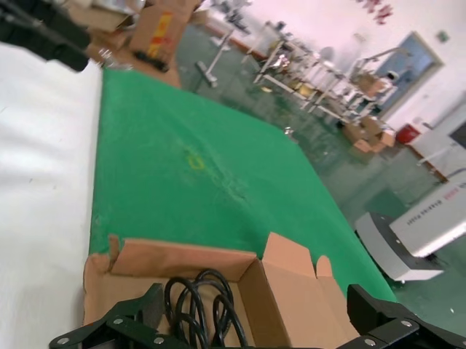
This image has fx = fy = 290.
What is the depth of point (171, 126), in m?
0.581
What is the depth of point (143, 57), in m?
1.530
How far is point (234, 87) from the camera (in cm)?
364.6
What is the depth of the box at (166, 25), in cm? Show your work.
Actual size ≈ 22.0 cm
Edges: (141, 14), (182, 33)
Size in the image = √((182 − 141)² + (33 − 14)²) = 45 px
Distance from the camera = focal length × actual size / size in the image = 290 × 22.0 / 45 = 141.8 cm
